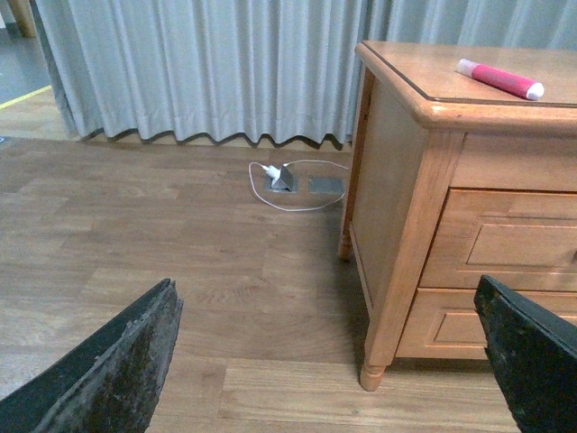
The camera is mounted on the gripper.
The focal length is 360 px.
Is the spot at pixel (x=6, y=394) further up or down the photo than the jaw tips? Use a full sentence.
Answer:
In the photo, the spot at pixel (x=6, y=394) appears further down.
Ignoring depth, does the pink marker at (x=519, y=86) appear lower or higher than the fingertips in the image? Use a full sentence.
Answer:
In the image, the pink marker at (x=519, y=86) appears higher than the fingertips.
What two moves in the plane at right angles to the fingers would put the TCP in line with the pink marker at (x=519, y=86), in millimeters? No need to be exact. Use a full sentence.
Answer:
Pointing the fingers straight at the pink marker at (x=519, y=86) calls for a shift of 220 millimetres to the right and 9 millimetres up.
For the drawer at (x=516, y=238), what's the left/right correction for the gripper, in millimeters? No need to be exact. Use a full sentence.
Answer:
Measured left/right from the fingertips, the drawer at (x=516, y=238) sits 271 millimetres to the right.
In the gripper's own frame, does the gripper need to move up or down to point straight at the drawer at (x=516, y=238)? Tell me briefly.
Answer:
Move the gripper down.
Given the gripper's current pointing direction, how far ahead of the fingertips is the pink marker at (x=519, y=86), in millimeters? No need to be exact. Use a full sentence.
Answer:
In the pointing direction, the distance still to close between the jaws and the pink marker at (x=519, y=86) is 293 millimetres.
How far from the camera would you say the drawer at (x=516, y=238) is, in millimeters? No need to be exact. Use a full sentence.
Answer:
In this image, the depth of the drawer at (x=516, y=238) is roughly 437 millimetres.
